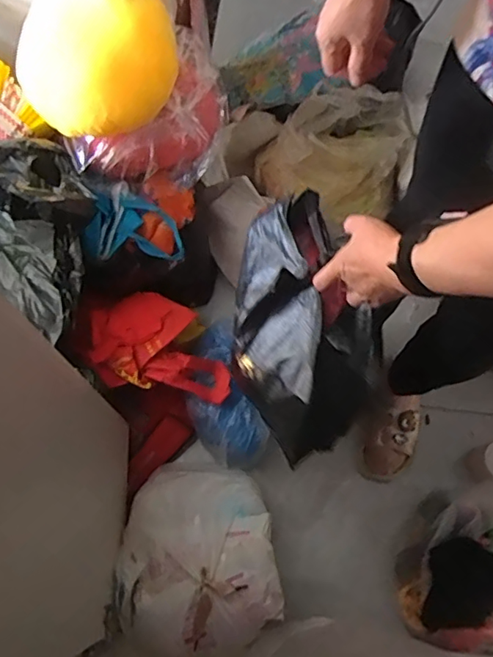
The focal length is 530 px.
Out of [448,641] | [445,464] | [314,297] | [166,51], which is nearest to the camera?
[314,297]

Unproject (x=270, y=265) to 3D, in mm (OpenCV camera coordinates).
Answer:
(36, -95, 793)

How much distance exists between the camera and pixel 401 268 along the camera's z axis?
1.661 ft

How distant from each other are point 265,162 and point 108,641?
1.04 meters

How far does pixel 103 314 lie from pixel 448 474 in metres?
0.81

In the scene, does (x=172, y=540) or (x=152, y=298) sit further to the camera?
(x=152, y=298)

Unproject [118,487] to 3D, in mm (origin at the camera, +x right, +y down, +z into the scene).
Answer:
(-227, 282, 934)

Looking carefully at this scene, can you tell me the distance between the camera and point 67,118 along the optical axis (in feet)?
2.69

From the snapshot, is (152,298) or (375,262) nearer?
(375,262)

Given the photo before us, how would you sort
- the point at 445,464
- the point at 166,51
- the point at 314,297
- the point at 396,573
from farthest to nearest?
1. the point at 445,464
2. the point at 396,573
3. the point at 166,51
4. the point at 314,297

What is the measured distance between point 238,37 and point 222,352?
134.6 centimetres

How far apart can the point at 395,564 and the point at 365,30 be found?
957mm

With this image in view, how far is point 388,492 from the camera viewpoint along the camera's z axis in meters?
1.16

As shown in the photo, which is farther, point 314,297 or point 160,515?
point 160,515

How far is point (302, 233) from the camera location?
2.593ft

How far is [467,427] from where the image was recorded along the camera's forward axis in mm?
1174

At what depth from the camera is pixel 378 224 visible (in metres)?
0.57

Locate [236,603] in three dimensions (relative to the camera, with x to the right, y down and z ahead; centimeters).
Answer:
(-1.5, 41.7, 79.8)

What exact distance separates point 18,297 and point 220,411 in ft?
1.38

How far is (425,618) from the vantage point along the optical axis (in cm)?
96.9

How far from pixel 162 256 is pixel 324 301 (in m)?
0.42

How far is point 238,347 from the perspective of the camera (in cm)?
82.0

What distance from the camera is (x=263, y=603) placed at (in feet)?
2.66
